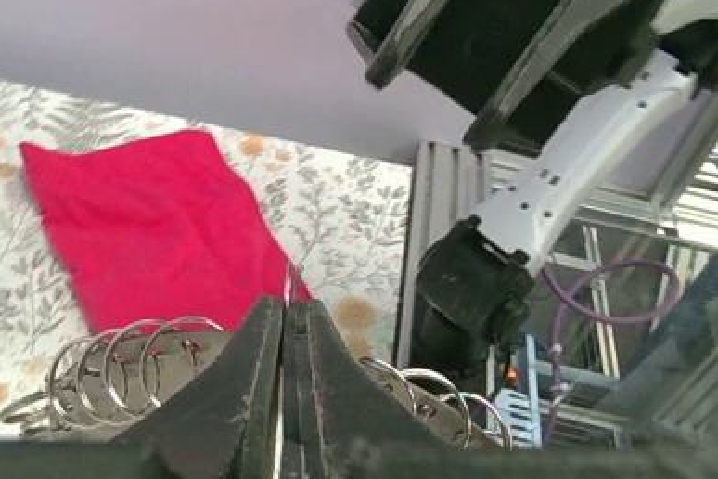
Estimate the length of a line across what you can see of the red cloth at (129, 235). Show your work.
Actual size ≈ 20.9 cm
Edge pixels: (50, 242), (265, 225)
Size in the image = √((265 − 50)² + (242 − 225)²) = 216 px
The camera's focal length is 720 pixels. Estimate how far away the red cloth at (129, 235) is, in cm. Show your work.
Distance from the camera = focal length × actual size / size in the image = 720 × 20.9 / 216 = 69.7 cm
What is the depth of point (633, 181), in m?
0.87
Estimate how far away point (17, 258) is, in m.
0.68
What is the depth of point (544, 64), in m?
0.18
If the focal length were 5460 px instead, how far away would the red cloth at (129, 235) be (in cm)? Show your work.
Distance from the camera = focal length × actual size / size in the image = 5460 × 20.9 / 216 = 528.3 cm
